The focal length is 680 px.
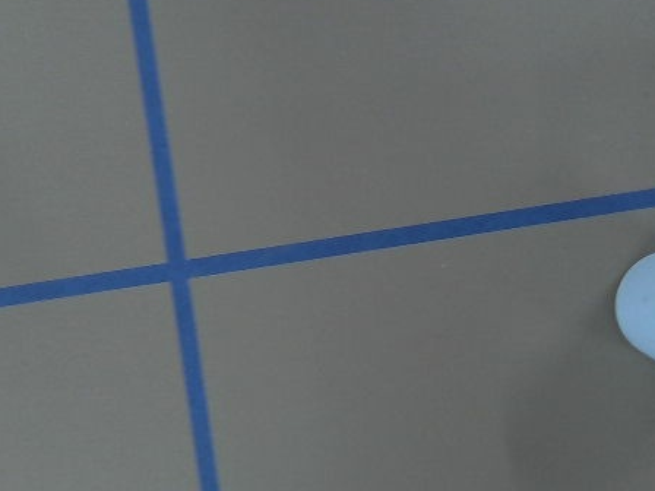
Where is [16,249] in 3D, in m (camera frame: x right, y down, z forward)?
(-0.166, 0.002, 0.368)

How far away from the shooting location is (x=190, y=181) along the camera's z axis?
0.369m

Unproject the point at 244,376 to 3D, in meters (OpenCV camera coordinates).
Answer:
(-0.045, 0.071, 0.366)

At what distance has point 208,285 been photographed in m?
0.367

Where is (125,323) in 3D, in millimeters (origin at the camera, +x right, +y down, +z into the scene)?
(-109, 42, 367)

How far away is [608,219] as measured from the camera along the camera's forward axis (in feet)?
1.211

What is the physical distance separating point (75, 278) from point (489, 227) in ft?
0.738

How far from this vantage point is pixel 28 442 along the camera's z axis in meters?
0.365

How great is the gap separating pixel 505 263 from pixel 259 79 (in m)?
0.166

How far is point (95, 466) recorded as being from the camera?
14.37 inches

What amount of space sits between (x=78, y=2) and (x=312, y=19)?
12.4 cm

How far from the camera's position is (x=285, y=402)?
366mm

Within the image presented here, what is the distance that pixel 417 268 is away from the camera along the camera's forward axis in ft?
1.207

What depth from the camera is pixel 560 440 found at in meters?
0.365

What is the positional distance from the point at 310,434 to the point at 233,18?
22.8cm

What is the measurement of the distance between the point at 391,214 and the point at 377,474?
0.143 meters

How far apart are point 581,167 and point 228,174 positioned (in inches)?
7.53

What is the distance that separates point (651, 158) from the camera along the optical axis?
370 mm
